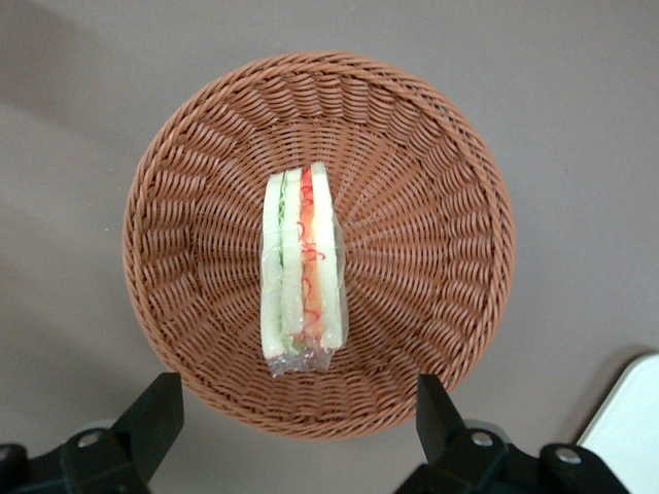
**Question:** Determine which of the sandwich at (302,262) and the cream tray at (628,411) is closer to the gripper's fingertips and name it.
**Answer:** sandwich

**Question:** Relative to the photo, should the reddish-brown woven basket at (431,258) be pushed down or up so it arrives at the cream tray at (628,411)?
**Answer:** down

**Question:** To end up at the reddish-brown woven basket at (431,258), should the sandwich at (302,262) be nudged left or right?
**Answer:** right

